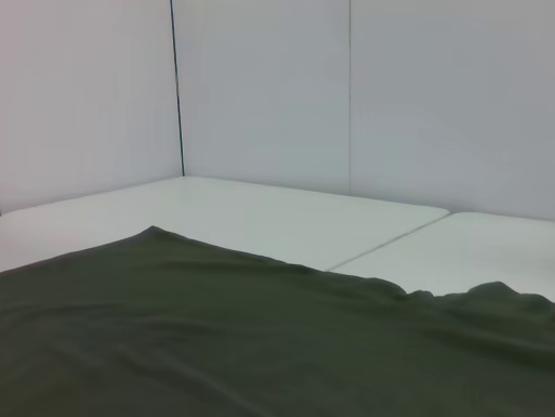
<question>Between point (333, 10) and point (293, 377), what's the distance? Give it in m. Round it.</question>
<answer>0.72 metres</answer>
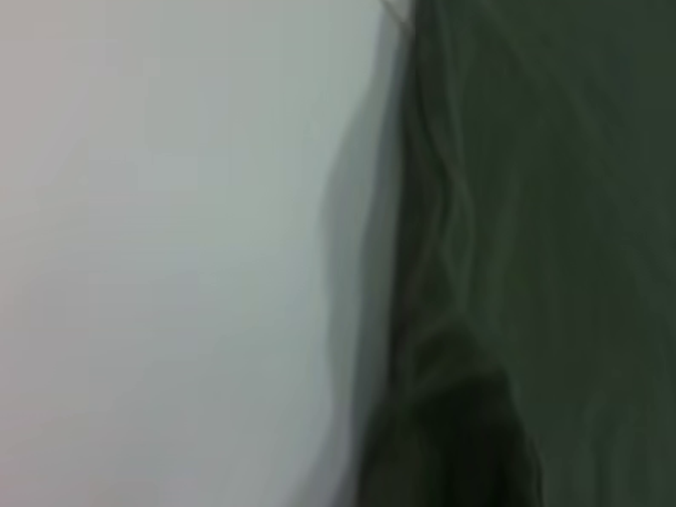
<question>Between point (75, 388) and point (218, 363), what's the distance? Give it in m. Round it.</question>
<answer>0.03 metres</answer>
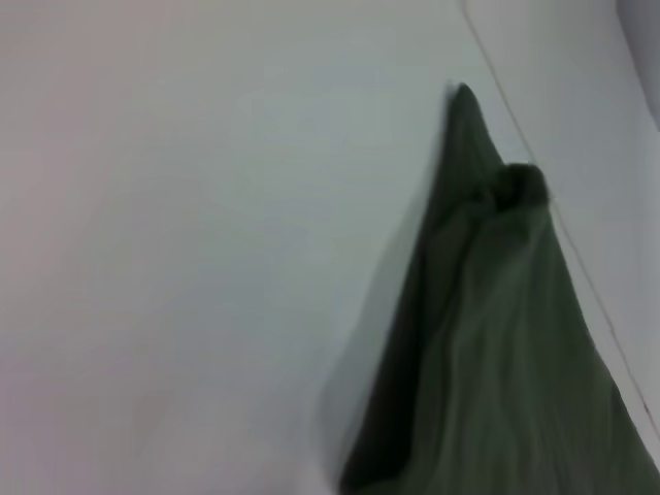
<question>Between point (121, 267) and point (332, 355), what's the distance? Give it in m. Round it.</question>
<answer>0.09 metres</answer>
